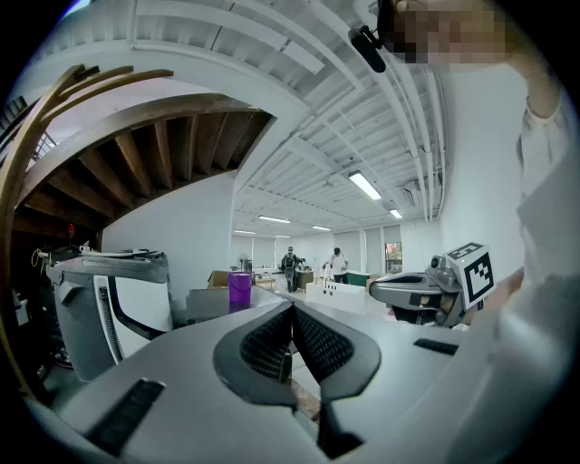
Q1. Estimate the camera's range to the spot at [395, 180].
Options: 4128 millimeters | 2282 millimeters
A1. 2282 millimeters

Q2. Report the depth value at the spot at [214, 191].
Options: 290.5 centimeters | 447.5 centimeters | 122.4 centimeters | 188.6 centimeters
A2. 188.6 centimeters

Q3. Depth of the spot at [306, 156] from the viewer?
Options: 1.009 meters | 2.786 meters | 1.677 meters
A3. 1.677 meters

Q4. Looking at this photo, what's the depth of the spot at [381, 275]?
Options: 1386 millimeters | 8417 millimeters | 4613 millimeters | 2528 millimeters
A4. 4613 millimeters

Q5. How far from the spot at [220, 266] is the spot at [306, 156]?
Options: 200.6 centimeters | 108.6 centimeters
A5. 200.6 centimeters

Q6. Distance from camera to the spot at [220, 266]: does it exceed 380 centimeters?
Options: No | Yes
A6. No

